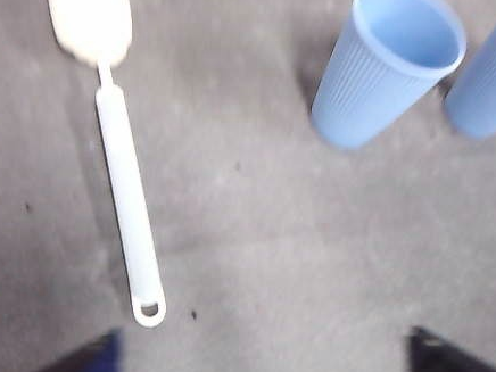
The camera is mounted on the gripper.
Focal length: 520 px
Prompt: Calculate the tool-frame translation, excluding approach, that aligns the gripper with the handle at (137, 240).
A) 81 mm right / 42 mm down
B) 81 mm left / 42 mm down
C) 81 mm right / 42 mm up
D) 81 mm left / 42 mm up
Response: B) 81 mm left / 42 mm down

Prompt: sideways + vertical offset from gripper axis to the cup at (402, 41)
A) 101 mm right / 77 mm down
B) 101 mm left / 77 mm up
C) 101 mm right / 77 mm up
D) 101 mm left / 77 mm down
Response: C) 101 mm right / 77 mm up

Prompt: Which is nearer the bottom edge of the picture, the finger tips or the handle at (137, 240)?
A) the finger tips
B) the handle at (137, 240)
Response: A) the finger tips

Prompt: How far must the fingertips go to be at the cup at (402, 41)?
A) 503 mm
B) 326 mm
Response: B) 326 mm

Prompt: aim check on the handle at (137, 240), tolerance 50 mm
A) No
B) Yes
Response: A) No

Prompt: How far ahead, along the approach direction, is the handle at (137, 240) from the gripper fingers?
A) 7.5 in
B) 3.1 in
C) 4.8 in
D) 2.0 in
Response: A) 7.5 in

